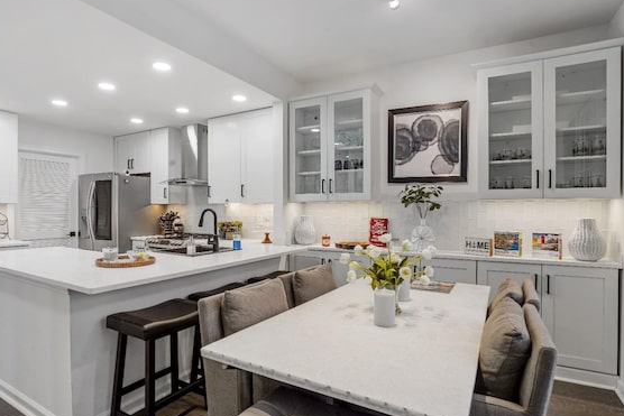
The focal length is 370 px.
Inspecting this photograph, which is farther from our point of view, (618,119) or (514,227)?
(514,227)

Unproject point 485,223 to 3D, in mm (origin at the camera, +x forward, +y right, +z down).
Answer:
(3725, 1707, 153)

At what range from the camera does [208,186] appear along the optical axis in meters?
4.92

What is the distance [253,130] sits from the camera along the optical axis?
4.53 meters

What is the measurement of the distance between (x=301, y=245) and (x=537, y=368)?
10.5ft

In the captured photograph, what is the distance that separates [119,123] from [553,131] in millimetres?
5198

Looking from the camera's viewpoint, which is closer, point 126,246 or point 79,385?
point 79,385

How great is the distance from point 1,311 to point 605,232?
478 centimetres

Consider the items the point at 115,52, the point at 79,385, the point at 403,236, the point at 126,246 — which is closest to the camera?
the point at 79,385

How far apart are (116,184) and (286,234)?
8.20 ft

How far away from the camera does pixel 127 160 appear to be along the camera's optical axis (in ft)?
19.0

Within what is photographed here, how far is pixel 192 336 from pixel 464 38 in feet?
11.5

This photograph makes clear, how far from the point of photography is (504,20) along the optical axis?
3160 mm

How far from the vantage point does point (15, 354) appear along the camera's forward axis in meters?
2.40

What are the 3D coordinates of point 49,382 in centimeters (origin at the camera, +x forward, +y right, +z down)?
(216, -158, 105)

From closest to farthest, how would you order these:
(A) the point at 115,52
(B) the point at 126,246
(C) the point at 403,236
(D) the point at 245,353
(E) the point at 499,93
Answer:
(D) the point at 245,353, (A) the point at 115,52, (E) the point at 499,93, (C) the point at 403,236, (B) the point at 126,246

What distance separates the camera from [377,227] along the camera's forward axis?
406 cm

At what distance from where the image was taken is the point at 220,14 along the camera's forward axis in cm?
290

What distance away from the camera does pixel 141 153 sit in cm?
563

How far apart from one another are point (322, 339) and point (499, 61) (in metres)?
3.00

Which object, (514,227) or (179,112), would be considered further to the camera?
(179,112)

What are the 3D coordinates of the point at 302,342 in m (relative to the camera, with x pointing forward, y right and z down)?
(1.59, -0.04, 0.58)

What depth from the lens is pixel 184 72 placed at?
3.24 metres
